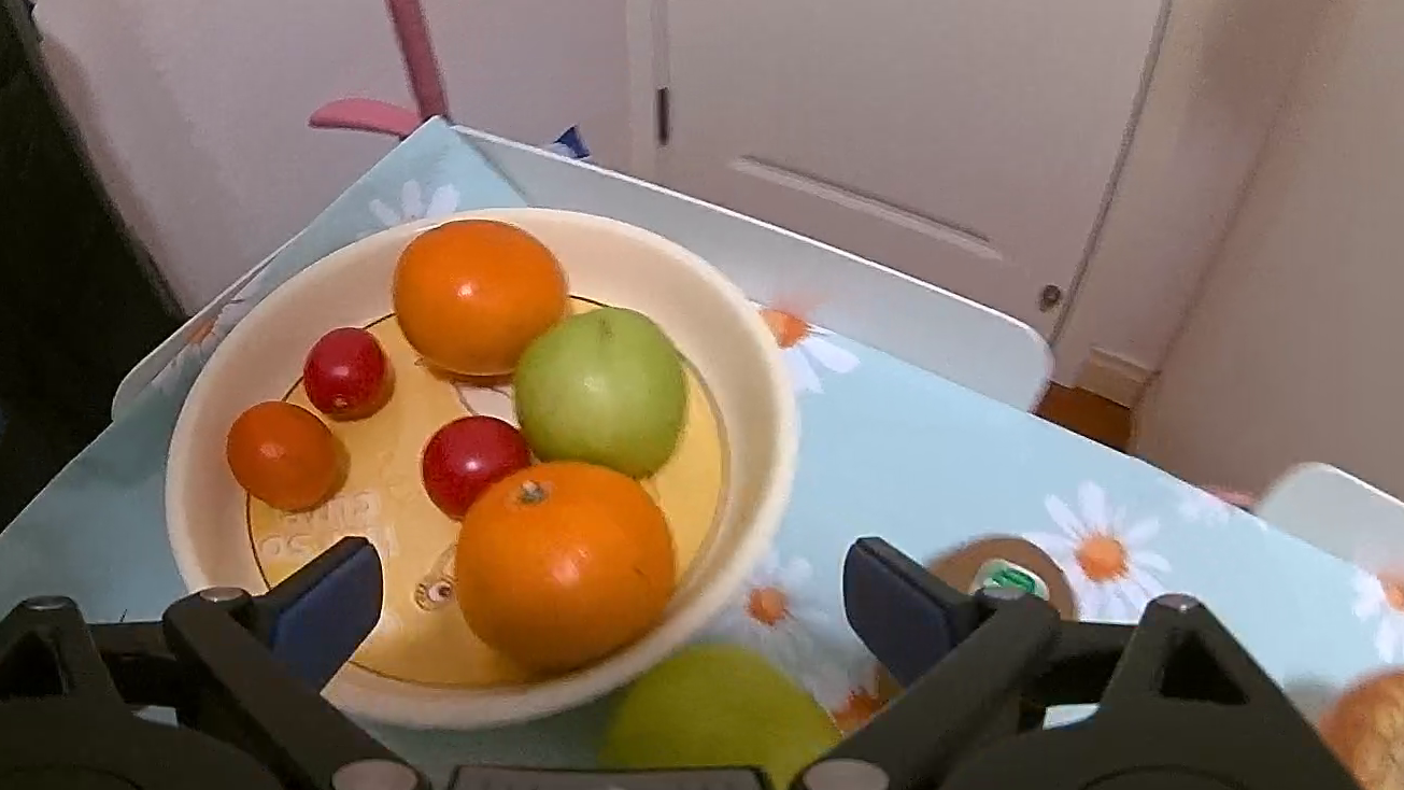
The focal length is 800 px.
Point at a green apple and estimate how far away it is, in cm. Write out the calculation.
Position in the image: (598, 389)
Edges: (516, 371), (685, 403)
Size in the image = sqrt((685 - 516)^2 + (403 - 371)^2) = 172 px
Actual size ≈ 5.0 cm
Distance from the camera = focal length * actual size / size in the image = 800 * 5.0 / 172 = 23.3 cm
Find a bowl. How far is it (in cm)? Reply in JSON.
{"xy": [724, 485], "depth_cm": 24.7}
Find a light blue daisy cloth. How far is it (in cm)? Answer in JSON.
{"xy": [909, 456], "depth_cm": 25.8}
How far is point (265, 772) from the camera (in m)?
0.055
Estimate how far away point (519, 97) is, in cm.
112.7
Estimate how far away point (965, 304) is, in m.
0.255
